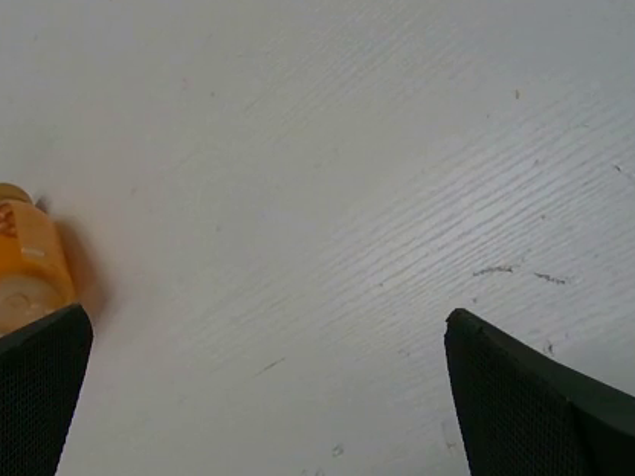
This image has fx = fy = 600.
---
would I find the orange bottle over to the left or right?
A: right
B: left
B
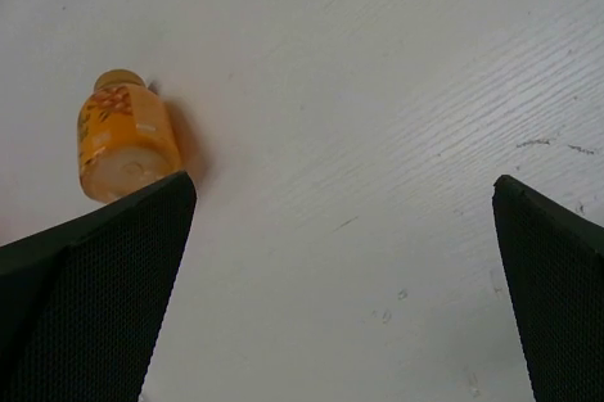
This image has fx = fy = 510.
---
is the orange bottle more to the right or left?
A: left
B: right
A
